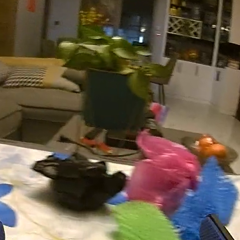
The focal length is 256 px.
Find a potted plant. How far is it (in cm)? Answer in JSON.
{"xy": [114, 86], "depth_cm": 60.8}
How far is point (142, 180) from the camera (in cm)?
31.3
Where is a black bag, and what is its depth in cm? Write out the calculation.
Location: (80, 184)
Edge pixels: (32, 167), (115, 195)
Apparent size = sqrt((115 - 32)^2 + (195 - 167)^2) = 88 px
Real size ≈ 10.7 cm
Distance = focal length * real size / apparent size = 256 * 10.7 / 88 = 31.1 cm
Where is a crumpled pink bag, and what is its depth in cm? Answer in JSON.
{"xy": [164, 174], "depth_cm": 30.3}
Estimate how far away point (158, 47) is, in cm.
460.4
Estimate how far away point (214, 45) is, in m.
4.320
